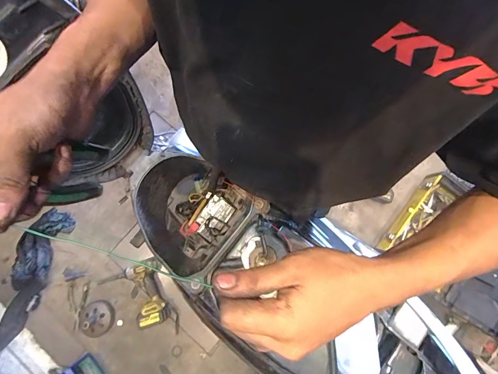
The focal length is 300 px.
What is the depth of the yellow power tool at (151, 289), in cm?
126.6
